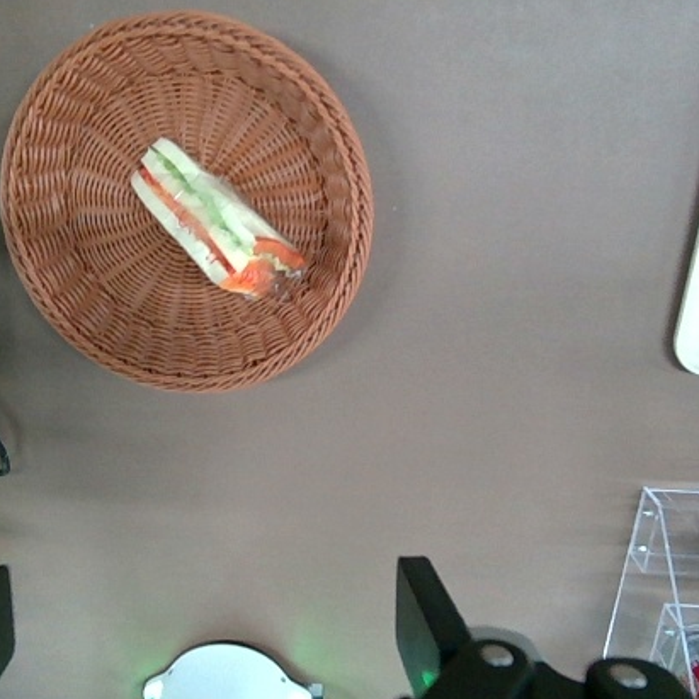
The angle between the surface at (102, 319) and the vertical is 36°.
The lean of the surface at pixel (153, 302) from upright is 90°.
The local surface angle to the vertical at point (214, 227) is 48°.
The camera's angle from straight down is 20°.
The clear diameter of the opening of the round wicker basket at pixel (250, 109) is 27 centimetres.
